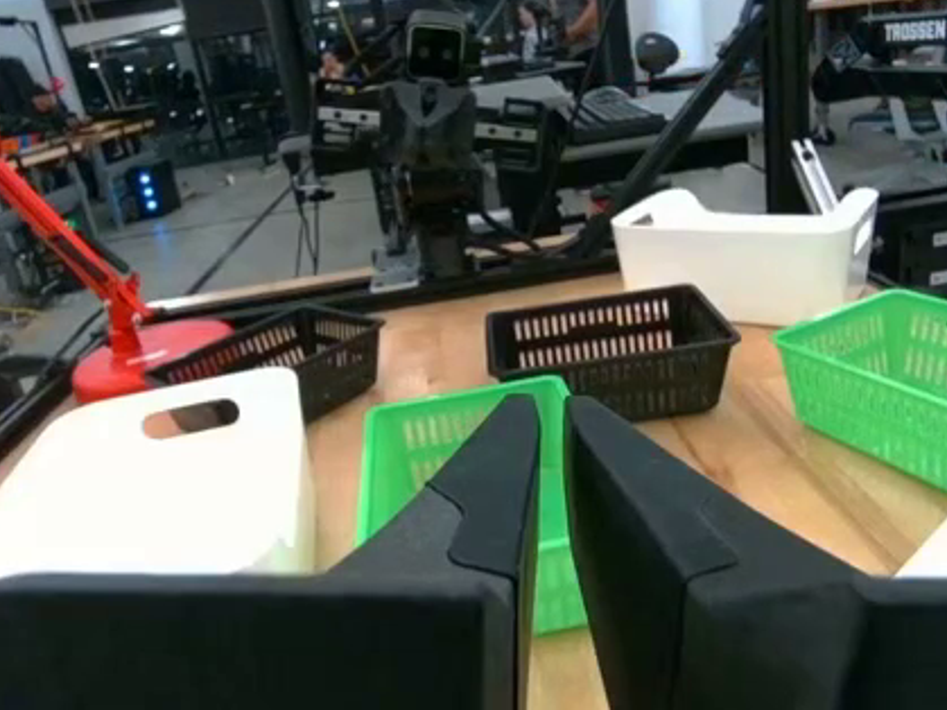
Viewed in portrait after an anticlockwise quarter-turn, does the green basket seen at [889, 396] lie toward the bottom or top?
Top

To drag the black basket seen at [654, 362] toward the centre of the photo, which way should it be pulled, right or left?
Left

